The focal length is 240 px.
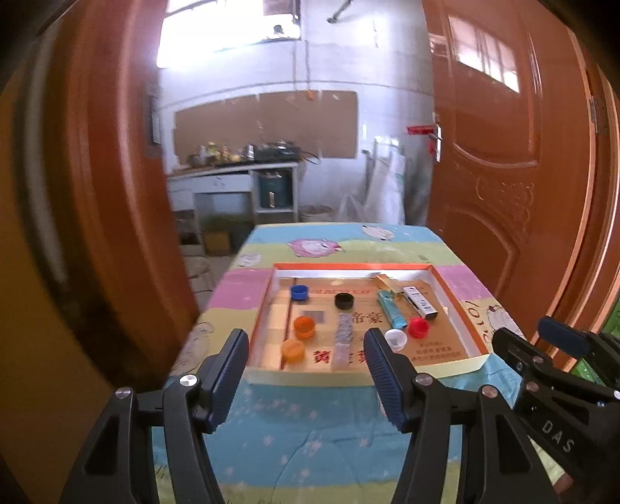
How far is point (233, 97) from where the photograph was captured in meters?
1.708

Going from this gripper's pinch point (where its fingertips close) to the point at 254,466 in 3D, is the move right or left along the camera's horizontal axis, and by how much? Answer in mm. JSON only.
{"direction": "left", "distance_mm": 49}

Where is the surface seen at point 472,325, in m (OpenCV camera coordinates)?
(0.229, 0.075, 0.268)

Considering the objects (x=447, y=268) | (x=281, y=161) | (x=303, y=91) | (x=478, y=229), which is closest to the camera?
(x=447, y=268)

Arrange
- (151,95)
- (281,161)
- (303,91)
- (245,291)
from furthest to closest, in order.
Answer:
(303,91), (281,161), (245,291), (151,95)

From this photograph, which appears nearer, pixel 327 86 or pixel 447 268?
pixel 447 268

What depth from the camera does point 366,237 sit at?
60.5 cm

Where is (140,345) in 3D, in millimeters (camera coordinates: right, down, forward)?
(-200, 88, 222)

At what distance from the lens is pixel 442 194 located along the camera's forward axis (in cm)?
93.7

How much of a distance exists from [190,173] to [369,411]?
1.905m

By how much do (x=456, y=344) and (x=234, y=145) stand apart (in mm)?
2279

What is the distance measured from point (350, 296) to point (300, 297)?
0.254ft

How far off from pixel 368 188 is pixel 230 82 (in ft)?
5.511

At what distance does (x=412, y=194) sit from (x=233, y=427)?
180.2cm

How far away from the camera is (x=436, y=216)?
3.317 feet

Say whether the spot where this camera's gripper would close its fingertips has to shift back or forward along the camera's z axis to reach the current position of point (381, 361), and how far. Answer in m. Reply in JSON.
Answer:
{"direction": "back", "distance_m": 0.040}

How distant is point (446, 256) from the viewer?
0.515m

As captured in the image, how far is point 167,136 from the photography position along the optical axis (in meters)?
1.857

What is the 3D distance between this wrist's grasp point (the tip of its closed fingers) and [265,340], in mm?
191

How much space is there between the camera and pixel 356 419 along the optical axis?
20.8cm

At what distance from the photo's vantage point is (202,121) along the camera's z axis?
180.7 cm

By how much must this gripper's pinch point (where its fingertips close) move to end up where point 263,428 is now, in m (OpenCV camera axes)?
(-0.045, 0.125, 0.069)

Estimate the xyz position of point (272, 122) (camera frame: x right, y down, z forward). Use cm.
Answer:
(-32.2, -134.6, 183.9)

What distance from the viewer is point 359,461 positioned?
166mm

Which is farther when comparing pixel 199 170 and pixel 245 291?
pixel 199 170

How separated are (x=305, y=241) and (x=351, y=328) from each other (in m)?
0.340

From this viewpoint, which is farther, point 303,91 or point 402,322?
point 303,91
